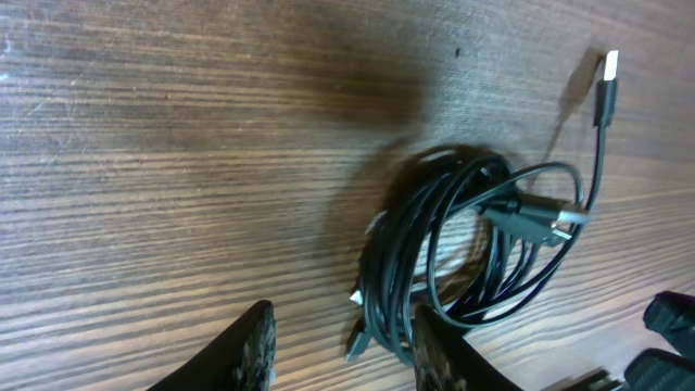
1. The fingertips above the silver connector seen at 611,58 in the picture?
No.
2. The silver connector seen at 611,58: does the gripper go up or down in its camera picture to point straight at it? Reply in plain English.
As shown by the wrist cam, the gripper reaches the silver connector seen at 611,58 in aim by moving up.
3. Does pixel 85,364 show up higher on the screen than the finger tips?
No.
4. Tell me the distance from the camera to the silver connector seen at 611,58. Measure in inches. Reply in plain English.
The silver connector seen at 611,58 sits 6.7 inches from the camera.
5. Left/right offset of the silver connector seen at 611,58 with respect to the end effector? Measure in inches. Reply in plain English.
The off-center distance of the silver connector seen at 611,58 from the gripper centerline is 5.1 inches right.
